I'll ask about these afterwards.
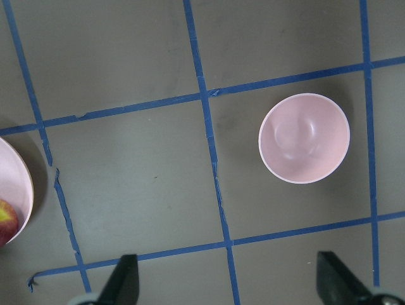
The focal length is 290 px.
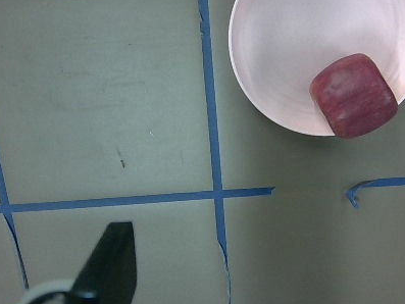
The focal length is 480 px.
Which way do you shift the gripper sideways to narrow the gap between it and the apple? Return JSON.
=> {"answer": "right"}
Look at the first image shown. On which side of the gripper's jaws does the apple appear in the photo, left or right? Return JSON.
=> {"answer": "left"}
